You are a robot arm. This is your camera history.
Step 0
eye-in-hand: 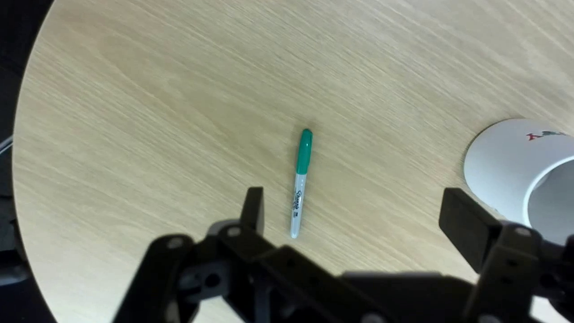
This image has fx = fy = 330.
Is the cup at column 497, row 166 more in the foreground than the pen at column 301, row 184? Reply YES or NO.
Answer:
YES.
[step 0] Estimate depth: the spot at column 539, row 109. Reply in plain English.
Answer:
346 mm or so.
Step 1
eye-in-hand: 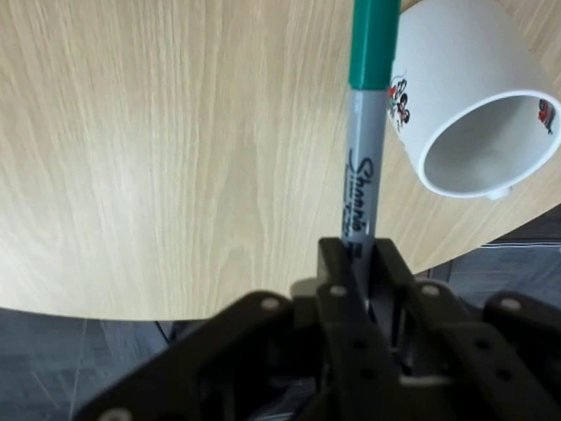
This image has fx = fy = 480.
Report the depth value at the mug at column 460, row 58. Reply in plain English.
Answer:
Close to 290 mm.
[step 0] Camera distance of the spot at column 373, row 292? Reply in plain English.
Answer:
The spot at column 373, row 292 sits about 89 mm away.
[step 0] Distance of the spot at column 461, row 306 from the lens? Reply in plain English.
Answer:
Somewhere near 84 mm.
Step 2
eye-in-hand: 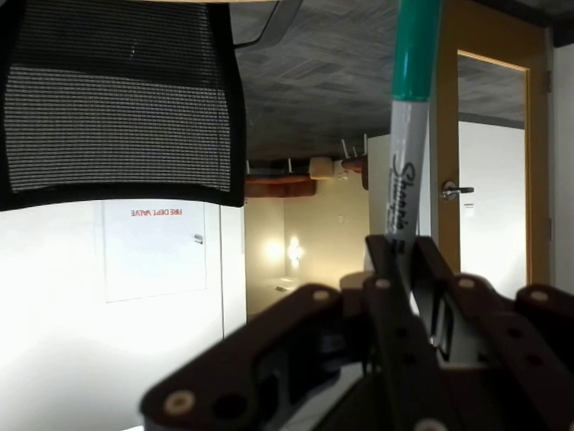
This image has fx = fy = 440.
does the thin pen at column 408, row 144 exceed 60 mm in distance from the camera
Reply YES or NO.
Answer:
YES.
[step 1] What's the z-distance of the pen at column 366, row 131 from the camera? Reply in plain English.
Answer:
That's 145 mm.
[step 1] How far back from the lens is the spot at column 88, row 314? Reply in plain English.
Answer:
About 585 mm.
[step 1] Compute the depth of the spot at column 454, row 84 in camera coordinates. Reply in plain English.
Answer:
Estimated at 283 mm.
